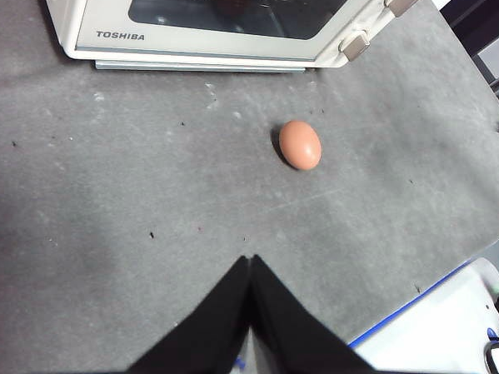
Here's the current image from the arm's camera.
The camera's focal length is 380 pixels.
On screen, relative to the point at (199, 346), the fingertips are higher.
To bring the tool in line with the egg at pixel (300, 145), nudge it right.
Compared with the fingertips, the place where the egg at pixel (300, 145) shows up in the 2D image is higher.
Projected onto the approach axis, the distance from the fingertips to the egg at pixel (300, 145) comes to 11.7 in.
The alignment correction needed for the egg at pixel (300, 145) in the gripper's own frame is 2.1 in right and 1.8 in down.
